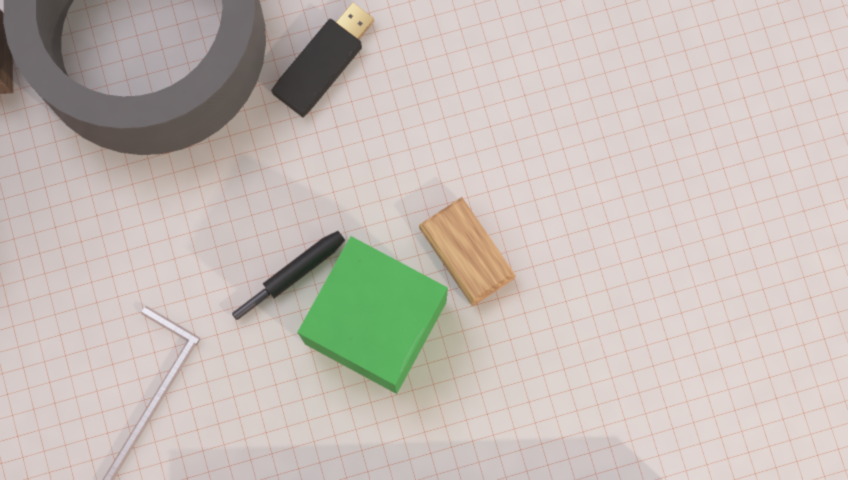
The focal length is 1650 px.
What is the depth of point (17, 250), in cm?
70.3
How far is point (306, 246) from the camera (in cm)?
70.3
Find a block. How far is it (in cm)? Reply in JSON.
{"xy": [467, 251], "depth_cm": 69.0}
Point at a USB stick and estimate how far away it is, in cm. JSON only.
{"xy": [322, 60], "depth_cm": 70.8}
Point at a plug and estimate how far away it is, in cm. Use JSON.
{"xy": [294, 271], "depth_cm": 69.3}
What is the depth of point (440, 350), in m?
0.695
